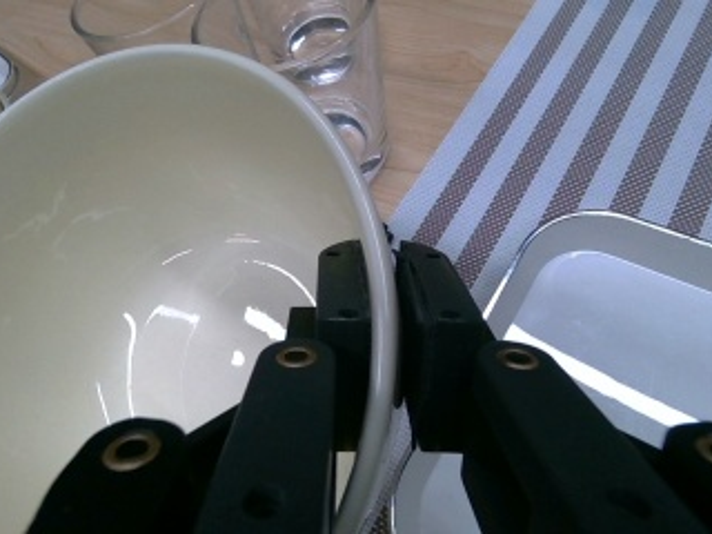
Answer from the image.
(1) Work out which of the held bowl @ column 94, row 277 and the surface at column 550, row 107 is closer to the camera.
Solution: the held bowl @ column 94, row 277
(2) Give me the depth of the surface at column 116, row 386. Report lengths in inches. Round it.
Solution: 5 in
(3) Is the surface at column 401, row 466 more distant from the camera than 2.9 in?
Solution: yes
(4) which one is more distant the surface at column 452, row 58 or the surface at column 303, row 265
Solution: the surface at column 452, row 58
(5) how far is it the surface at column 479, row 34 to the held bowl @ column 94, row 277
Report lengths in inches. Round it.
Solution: 10 in
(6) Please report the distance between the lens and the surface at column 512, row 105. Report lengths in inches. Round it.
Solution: 10 in
